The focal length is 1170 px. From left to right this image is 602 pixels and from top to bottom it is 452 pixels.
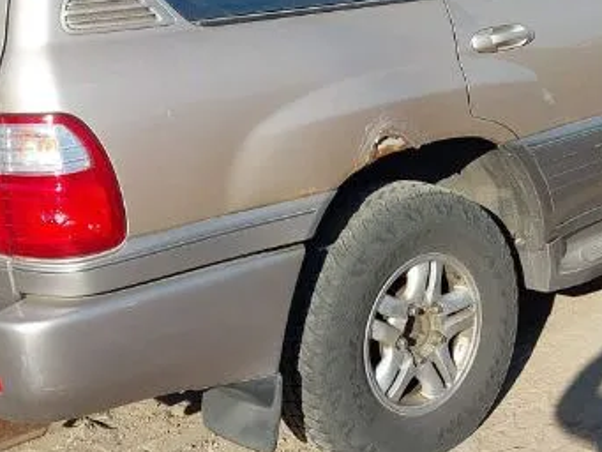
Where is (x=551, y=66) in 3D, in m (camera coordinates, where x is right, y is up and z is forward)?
(0.79, 0.50, 3.60)

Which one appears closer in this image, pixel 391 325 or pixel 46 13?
pixel 46 13

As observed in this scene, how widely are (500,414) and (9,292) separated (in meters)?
1.69

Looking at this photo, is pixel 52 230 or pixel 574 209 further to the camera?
pixel 574 209

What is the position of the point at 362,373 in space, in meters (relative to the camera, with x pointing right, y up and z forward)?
(0.18, -0.41, 3.31)

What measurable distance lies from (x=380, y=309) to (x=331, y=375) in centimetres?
24

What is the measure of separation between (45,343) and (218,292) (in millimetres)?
432

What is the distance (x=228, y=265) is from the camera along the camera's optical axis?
3.02 meters

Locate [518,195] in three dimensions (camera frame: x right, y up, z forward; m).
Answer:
(0.69, 0.10, 3.69)

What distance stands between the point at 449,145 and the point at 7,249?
1.32 m

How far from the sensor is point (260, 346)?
313cm

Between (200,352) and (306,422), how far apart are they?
0.47 m

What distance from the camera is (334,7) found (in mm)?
3206

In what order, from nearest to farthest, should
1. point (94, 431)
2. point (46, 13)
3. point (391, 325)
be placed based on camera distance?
point (46, 13), point (391, 325), point (94, 431)

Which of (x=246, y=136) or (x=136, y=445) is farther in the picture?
(x=136, y=445)

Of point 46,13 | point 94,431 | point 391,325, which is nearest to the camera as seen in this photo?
point 46,13

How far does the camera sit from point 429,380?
351cm

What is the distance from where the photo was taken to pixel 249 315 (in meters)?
3.08

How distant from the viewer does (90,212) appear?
281 centimetres

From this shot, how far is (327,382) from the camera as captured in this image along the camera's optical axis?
128 inches

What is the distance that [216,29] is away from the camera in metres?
2.97

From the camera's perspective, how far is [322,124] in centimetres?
309

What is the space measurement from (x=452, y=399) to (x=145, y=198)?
124cm
